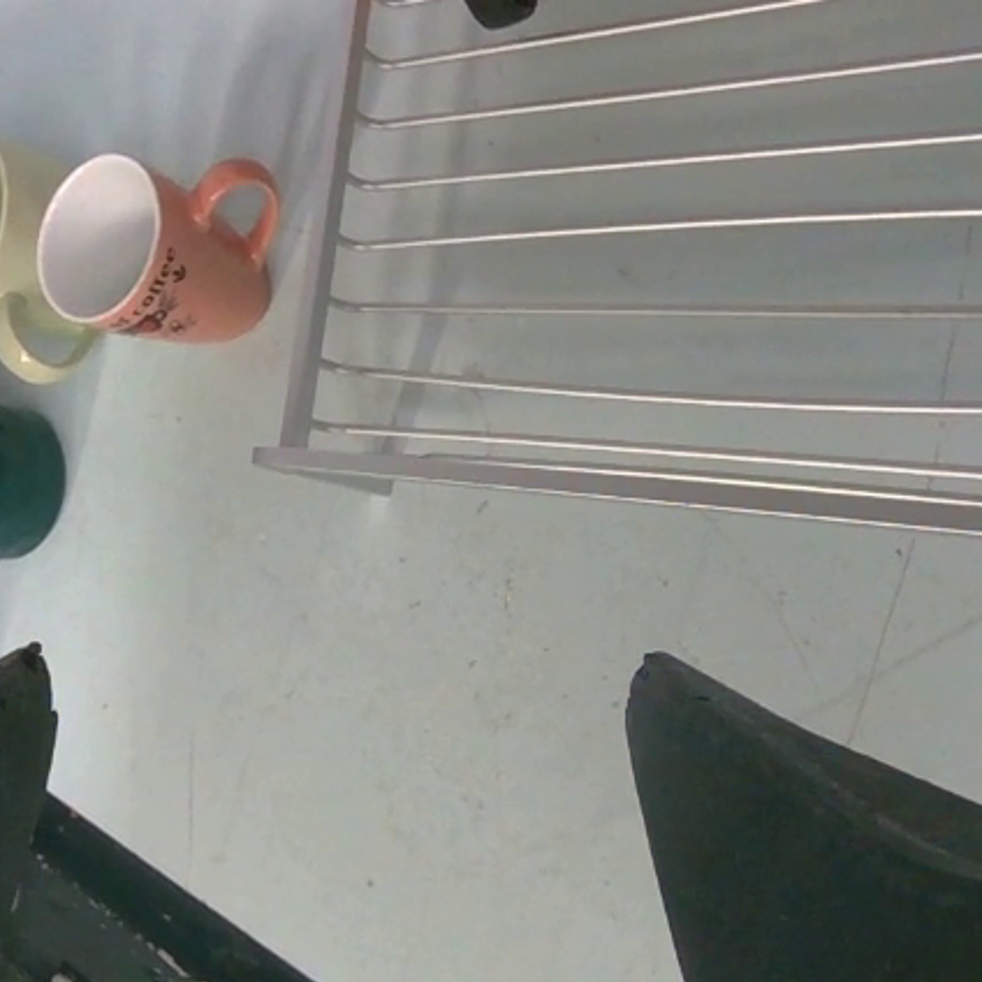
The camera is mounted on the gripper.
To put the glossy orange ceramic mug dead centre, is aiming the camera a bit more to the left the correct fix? yes
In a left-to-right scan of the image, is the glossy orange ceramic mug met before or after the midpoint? before
